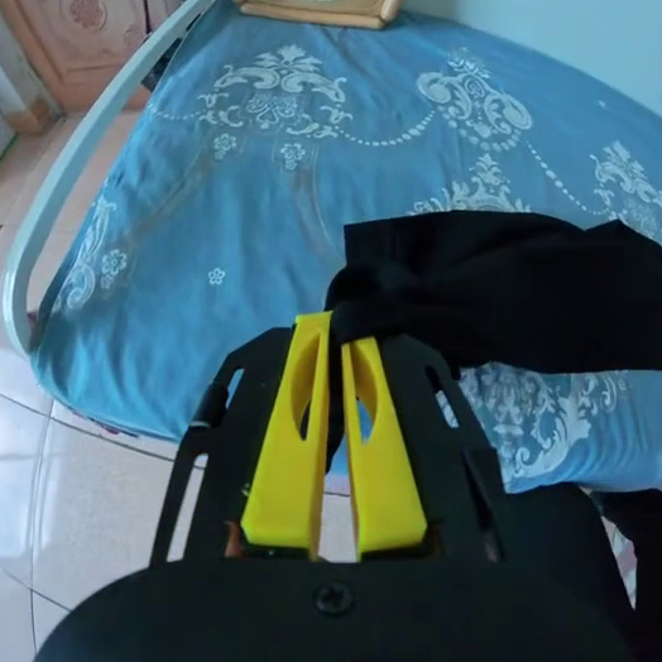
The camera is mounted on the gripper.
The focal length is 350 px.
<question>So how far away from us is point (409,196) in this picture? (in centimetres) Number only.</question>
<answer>55.1</answer>
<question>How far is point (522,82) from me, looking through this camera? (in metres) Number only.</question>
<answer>0.674</answer>
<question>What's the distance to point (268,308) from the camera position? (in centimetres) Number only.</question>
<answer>47.9</answer>
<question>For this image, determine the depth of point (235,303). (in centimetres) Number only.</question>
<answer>48.0</answer>
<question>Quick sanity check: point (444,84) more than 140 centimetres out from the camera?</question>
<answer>no</answer>
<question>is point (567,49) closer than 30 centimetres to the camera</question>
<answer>no</answer>
